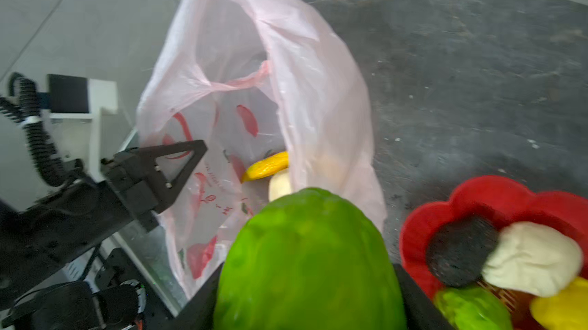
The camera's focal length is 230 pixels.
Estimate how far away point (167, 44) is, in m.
0.22
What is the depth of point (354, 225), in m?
0.08
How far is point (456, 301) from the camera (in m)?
0.25
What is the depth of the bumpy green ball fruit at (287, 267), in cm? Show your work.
True size ≈ 5.5 cm
Endpoints: (223, 267), (392, 267)
Size in the image = 392 - 223 = 169 px
Distance from the camera = focal length × true size / size in the image = 230 × 5.5 / 169 = 7.5 cm
